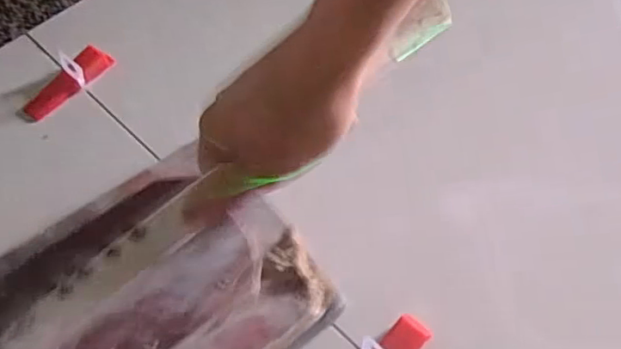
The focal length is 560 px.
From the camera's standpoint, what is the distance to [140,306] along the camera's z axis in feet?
1.049

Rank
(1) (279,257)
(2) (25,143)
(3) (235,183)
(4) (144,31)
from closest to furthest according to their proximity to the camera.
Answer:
1. (3) (235,183)
2. (1) (279,257)
3. (2) (25,143)
4. (4) (144,31)

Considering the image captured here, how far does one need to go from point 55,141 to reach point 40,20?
0.513ft

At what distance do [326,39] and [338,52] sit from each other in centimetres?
1.0

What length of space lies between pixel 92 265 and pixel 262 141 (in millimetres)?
119

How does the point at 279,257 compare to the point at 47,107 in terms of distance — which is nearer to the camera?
the point at 279,257

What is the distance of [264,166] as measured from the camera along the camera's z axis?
1.015ft

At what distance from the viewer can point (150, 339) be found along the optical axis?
0.313m

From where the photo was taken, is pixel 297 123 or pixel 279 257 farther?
pixel 279 257

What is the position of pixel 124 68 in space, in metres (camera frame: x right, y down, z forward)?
(-0.168, -0.096, 0.506)

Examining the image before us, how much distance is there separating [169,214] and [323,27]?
5.48 inches

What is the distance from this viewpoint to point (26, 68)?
0.504 metres

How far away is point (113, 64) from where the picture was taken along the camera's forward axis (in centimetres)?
50.1

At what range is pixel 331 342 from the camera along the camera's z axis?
0.369 m

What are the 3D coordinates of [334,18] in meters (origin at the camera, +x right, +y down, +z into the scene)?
(0.013, -0.085, 0.306)

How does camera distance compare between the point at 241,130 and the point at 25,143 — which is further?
the point at 25,143

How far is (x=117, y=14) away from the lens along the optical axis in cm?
53.3

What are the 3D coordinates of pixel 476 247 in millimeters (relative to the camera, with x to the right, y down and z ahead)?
(186, 81, 627)

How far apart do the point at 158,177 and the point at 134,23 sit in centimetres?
21.8

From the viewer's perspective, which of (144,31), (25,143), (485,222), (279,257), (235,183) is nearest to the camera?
(235,183)

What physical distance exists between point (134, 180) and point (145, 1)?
241 mm

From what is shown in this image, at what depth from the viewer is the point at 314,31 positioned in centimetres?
30.9

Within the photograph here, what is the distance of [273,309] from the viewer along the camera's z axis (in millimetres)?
335
